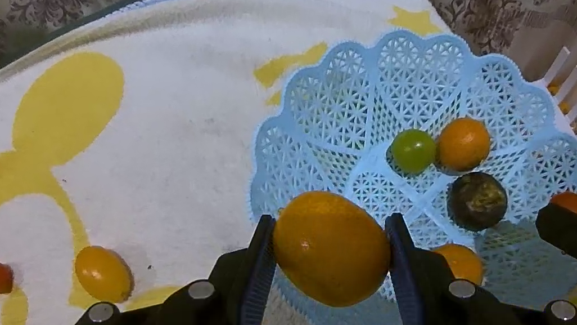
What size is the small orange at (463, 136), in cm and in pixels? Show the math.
Real span ≈ 3.6 cm
Endpoints: (463, 117), (463, 171)
Span in pixels = 171 − 117 = 54 px
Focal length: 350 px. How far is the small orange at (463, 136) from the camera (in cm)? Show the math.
Depth = focal length × real span ÷ span in pixels = 350 × 3.6 ÷ 54 = 23.3 cm
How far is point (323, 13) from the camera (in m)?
0.300
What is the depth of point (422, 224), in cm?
21.8
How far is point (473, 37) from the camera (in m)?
0.545
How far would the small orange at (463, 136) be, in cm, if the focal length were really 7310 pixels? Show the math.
Depth = focal length × real span ÷ span in pixels = 7310 × 3.6 ÷ 54 = 487.3 cm
